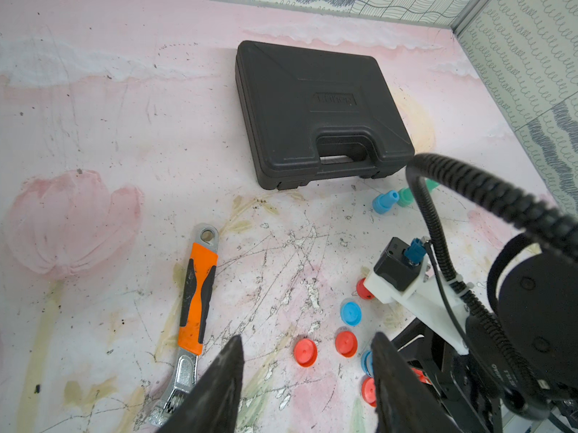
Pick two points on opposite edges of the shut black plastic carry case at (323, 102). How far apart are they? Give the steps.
Physical span ≈ 18.5 cm
Edges: (317, 49), (332, 178)
Span in the image = √((332 - 317)² + (178 - 49)²) = 130 px
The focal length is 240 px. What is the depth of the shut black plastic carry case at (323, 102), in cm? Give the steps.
Depth = focal length · physical span / span in the image = 240 · 18.5 / 130 = 34.2 cm
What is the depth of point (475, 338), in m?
0.189
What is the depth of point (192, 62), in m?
0.358
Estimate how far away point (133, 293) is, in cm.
24.1
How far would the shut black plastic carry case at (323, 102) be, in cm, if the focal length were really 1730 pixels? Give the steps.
Depth = focal length · physical span / span in the image = 1730 · 18.5 / 130 = 246.2 cm
